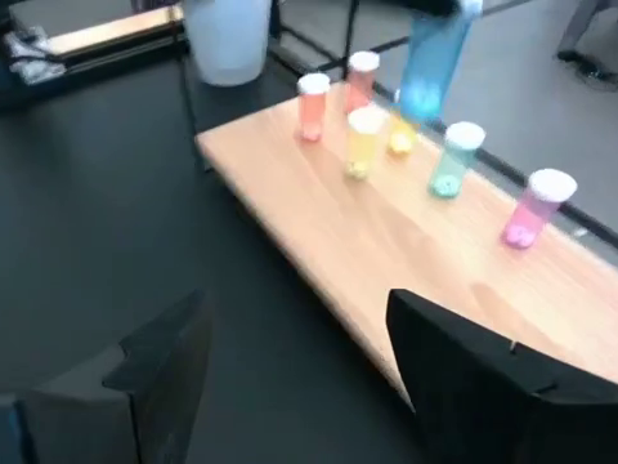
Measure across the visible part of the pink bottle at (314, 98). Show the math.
Real span: about 6.3 cm
Endpoints: (314, 74), (314, 141)
Span in the image = 141 - 74 = 67 px
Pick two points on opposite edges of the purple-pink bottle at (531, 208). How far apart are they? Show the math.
Real span: about 6.5 cm
Endpoints: (505, 242), (562, 171)
Span in the image = sqrt((562 - 505)^2 + (242 - 171)^2) = 91 px
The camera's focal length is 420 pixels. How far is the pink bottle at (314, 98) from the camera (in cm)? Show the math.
Distance from the camera = focal length * real span / span in the image = 420 * 6.3 / 67 = 39.5 cm
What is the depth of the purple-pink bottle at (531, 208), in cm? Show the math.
Distance from the camera = focal length * real span / span in the image = 420 * 6.5 / 91 = 30.0 cm
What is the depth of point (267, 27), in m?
0.554
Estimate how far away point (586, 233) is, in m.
1.448
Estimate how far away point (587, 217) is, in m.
1.493
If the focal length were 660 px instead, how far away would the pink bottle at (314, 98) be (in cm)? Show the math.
Distance from the camera = focal length * real span / span in the image = 660 * 6.3 / 67 = 62.1 cm
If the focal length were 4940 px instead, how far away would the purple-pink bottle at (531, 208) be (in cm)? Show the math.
Distance from the camera = focal length * real span / span in the image = 4940 * 6.5 / 91 = 352.9 cm
